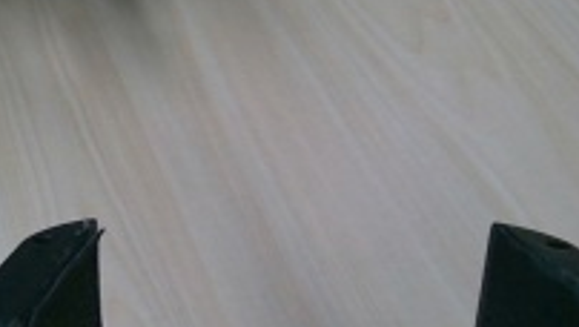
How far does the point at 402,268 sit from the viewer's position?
24.2 cm

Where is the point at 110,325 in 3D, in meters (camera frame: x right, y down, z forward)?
(-0.069, 0.062, 0.231)

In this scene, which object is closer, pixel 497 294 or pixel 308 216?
pixel 497 294

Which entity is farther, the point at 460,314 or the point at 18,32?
the point at 18,32

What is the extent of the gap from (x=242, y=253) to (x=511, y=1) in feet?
0.585

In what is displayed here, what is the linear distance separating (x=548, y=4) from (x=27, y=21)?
25.5 cm

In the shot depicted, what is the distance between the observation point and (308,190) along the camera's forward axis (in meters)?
0.260

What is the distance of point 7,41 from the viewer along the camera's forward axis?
1.010ft

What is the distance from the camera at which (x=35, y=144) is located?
0.275 m

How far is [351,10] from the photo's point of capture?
0.312 meters

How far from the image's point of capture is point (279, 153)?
270 mm

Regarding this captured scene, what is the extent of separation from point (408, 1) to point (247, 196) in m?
0.129

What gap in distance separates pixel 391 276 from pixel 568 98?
0.375 feet

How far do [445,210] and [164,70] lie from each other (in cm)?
14.3

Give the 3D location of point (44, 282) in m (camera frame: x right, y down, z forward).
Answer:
(-0.031, 0.015, 0.076)

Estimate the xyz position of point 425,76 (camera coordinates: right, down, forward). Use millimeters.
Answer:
(60, -38, 290)

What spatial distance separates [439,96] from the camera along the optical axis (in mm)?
284

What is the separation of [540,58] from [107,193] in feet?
0.656

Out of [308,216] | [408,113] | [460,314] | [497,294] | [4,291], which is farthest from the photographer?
[408,113]

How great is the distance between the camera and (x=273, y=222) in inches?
9.96

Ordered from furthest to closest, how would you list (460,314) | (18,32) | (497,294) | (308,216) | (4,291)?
(18,32)
(308,216)
(460,314)
(497,294)
(4,291)

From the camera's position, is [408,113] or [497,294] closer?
[497,294]

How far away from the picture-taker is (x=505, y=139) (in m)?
0.271
